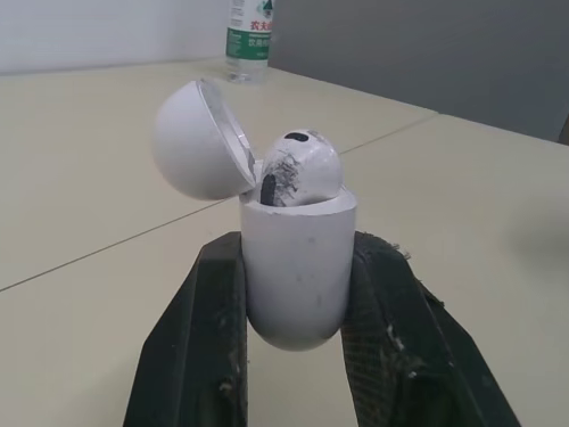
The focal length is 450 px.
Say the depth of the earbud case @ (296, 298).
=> 7.5cm
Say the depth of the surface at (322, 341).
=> 8.0cm
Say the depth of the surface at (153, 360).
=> 6.2cm
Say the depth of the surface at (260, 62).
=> 68.7cm
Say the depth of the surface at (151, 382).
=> 6.0cm
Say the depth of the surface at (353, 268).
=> 7.9cm
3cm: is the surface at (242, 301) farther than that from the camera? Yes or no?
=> yes
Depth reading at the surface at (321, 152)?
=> 7.4cm
